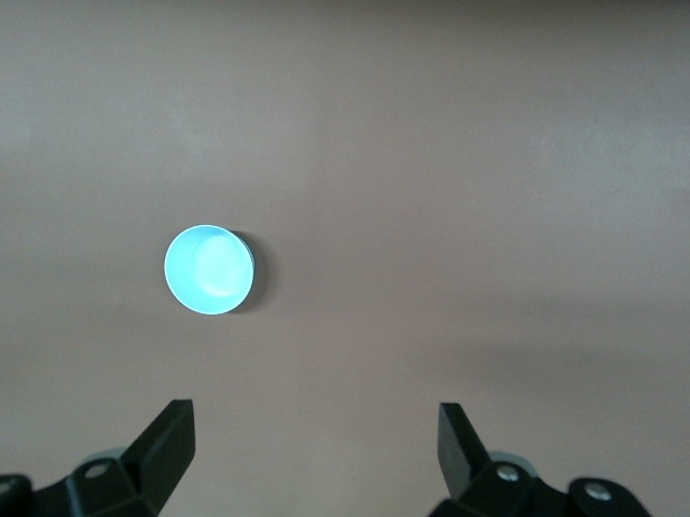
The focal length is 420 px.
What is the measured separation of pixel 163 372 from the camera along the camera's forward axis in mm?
617

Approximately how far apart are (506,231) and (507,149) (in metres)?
0.11

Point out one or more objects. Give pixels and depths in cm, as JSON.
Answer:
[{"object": "blue bowl", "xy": [210, 268], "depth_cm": 57.9}]

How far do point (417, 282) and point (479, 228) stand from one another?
4.25 inches

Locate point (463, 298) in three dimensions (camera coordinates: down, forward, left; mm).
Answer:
(53, 566, -156)

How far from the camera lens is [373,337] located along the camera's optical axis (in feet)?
1.91

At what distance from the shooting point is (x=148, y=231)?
0.59 metres

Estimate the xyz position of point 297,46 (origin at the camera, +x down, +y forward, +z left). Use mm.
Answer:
(-276, 536, 65)

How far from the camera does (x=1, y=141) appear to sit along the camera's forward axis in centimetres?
58.3

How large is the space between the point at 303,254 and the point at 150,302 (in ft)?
0.78

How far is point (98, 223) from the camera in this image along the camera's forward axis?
59.0cm

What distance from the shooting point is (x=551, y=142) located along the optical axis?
529 millimetres

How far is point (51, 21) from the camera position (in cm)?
55.4

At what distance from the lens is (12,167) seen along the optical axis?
1.928 feet

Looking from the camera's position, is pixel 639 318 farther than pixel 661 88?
Yes

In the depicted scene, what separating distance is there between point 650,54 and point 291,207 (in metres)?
0.49

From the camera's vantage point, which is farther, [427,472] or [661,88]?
[427,472]
